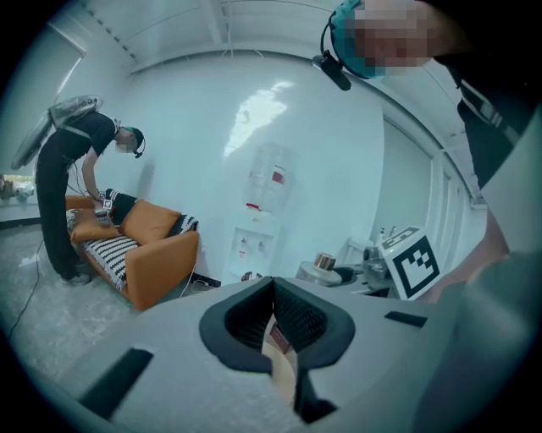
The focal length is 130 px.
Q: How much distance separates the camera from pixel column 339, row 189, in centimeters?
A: Around 106.5 cm.
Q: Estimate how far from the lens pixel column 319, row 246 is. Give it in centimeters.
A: It's about 110.7 cm away.
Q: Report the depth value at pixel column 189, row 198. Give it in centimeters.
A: Roughly 105.6 cm from the viewpoint.
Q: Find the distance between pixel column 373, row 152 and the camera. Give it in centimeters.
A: Close to 103.7 cm.
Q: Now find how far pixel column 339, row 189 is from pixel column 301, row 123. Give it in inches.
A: They're about 27.3 in apart.
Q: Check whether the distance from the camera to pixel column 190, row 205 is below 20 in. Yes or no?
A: No.
